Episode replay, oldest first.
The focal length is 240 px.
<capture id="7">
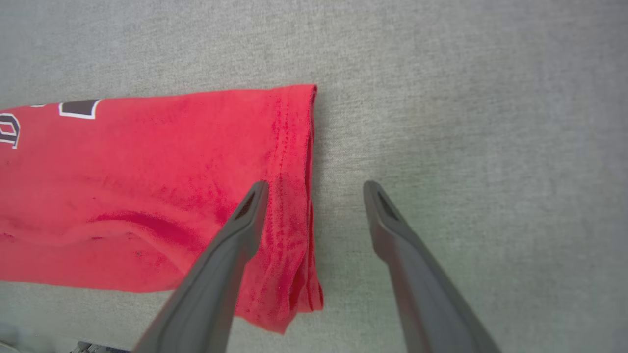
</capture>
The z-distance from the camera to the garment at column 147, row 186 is 15.0 cm.
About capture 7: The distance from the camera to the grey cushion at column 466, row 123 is 12.0 cm.
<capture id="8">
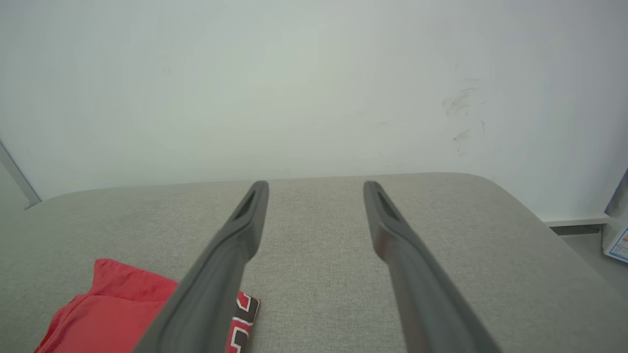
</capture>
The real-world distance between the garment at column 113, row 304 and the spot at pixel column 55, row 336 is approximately 5.3 cm.
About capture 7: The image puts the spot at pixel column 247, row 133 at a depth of 13.2 cm.
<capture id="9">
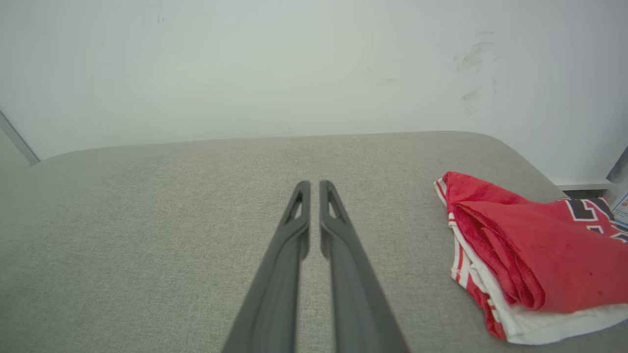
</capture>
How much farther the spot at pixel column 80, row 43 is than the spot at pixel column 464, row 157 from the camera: 19.8 cm.
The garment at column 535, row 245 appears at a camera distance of 21.2 cm.
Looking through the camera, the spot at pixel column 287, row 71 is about 61.0 cm away.
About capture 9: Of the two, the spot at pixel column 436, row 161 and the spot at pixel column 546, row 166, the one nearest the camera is the spot at pixel column 436, row 161.
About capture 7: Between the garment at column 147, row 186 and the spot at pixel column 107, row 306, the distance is 11.2 cm.
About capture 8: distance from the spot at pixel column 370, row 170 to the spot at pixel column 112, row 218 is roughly 61.6 cm
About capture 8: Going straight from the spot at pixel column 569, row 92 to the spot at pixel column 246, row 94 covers 82.6 cm.
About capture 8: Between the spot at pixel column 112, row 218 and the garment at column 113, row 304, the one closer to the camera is the garment at column 113, row 304.
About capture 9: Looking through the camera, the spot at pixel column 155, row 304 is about 23.6 cm away.
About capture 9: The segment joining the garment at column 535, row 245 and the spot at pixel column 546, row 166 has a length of 71.2 cm.
